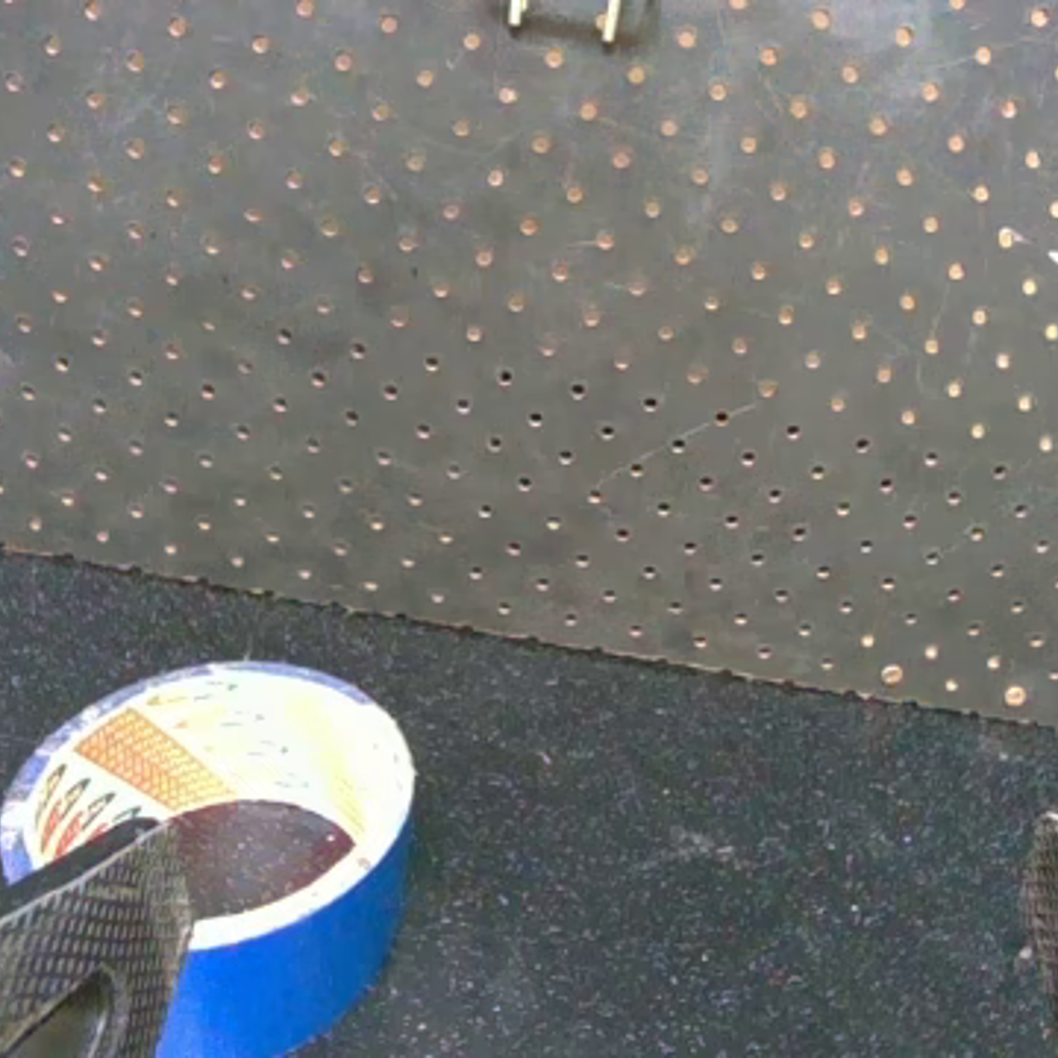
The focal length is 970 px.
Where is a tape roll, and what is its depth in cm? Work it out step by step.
Position in the image: (251, 747)
Edge pixels: (110, 693), (361, 989)
Size in pixels = √((361 - 110)² + (989 - 693)²) = 388 px
True size ≈ 9.5 cm
Depth = focal length · true size / size in pixels = 970 · 9.5 / 388 = 23.8 cm
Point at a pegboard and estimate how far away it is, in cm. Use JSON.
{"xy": [924, 354], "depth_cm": 32.8}
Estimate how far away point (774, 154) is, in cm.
30.5
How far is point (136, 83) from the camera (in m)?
0.305
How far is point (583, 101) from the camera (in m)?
0.302
